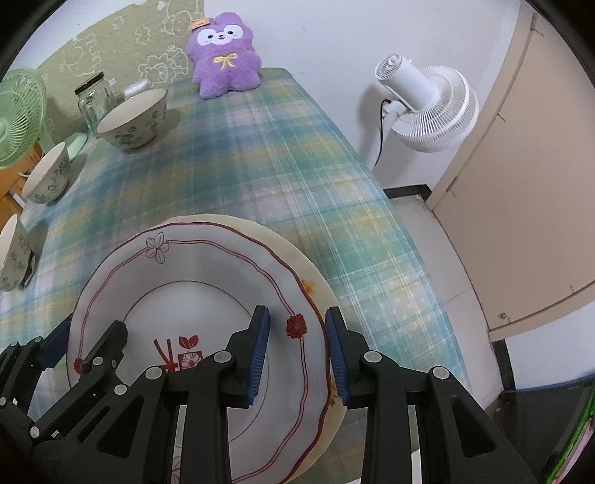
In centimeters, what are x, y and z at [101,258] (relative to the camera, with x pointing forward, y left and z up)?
(18.8, 21.6, -0.3)

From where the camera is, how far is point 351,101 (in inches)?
22.88

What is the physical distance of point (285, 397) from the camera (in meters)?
0.102

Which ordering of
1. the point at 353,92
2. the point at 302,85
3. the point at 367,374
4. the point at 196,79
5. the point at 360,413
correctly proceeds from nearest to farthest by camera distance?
the point at 367,374 → the point at 360,413 → the point at 196,79 → the point at 302,85 → the point at 353,92

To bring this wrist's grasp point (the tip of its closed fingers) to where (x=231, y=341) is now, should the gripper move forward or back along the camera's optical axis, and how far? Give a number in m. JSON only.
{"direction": "back", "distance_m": 0.043}

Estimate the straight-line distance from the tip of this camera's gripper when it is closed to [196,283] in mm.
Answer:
71

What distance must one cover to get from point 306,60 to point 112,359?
2.194ft

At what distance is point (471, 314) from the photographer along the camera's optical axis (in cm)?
88.7

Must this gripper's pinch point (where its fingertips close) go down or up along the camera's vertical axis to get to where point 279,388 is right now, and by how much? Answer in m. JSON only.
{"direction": "down", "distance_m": 0.034}

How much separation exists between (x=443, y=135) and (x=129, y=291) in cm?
61.1

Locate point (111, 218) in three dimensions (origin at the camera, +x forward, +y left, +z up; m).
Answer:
(0.212, 0.225, 0.045)

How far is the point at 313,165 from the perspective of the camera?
9.89 inches

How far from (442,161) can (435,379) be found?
122.1cm

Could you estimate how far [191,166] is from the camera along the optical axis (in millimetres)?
248

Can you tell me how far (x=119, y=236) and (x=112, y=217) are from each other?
4.0 cm

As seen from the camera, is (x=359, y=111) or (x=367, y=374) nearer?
(x=367, y=374)

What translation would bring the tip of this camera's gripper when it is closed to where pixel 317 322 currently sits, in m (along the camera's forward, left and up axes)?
(-0.019, -0.009, 0.003)

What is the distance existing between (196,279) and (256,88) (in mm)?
405

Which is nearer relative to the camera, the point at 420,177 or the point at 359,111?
the point at 359,111

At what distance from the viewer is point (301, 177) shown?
0.794 feet

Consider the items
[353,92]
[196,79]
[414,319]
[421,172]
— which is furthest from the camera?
[421,172]

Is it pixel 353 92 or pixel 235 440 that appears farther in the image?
pixel 353 92

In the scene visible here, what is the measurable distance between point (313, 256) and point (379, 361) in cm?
13.2

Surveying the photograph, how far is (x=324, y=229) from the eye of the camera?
21.1 centimetres

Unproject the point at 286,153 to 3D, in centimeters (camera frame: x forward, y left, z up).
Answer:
(26.0, 1.1, 12.4)

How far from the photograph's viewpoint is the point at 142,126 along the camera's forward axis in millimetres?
223

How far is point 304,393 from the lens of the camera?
9.6 centimetres
